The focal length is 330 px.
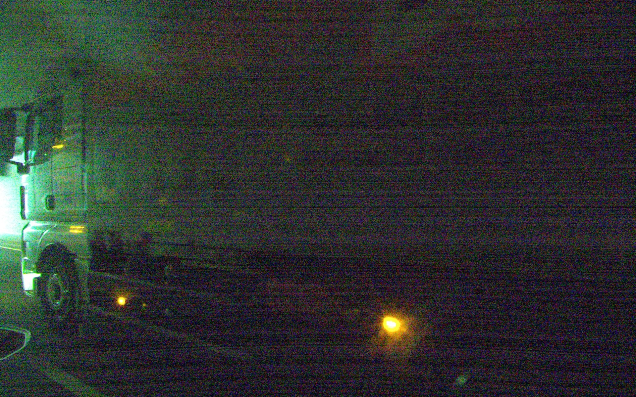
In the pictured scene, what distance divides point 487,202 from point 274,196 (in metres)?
1.25

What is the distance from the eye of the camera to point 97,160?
130 inches

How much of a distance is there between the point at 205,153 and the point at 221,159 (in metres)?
0.19

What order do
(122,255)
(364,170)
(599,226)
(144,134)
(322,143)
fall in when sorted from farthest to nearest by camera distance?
1. (122,255)
2. (144,134)
3. (322,143)
4. (364,170)
5. (599,226)

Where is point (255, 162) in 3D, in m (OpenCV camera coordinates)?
(-0.43, -0.27, 2.22)

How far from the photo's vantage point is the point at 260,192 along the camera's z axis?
2.20m

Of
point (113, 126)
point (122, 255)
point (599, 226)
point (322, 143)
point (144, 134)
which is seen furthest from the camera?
point (122, 255)

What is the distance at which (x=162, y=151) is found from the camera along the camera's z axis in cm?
275

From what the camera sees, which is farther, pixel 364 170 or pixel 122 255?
pixel 122 255

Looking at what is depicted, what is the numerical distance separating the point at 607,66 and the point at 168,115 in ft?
9.08

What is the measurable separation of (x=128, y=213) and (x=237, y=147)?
1.45 m

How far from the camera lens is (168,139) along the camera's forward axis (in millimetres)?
2696

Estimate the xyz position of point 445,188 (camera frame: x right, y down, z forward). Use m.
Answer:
(0.59, -0.07, 1.50)

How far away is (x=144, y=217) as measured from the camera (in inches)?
114

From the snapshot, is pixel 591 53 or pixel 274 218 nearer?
pixel 591 53

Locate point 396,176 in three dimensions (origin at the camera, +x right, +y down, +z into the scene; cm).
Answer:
(39, -13, 162)

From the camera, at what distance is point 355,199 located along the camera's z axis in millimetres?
1763

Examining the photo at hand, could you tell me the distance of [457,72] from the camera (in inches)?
56.0

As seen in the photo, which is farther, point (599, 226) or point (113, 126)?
point (113, 126)

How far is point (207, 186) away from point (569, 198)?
7.21 ft

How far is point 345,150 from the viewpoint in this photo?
1754 millimetres

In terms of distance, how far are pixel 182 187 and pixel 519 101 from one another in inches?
92.8

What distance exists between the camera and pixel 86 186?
3.43 metres
